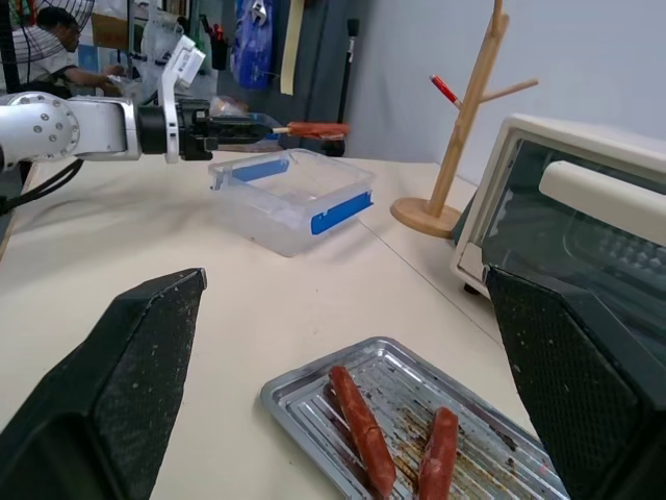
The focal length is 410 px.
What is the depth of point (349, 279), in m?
0.426
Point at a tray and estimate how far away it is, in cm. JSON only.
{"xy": [503, 463], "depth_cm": 25.1}
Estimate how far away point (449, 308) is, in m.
0.413
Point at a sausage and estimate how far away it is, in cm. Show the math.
Pixel: (366, 432)
Opposite edges: (351, 435), (377, 423)
Size in the image = sqrt((377 - 351)^2 + (435 - 423)^2) = 29 px
Physical size ≈ 1.6 cm
Distance from the camera = focal length * physical size / size in the image = 410 * 1.6 / 29 = 22.6 cm
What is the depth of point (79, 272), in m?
0.343
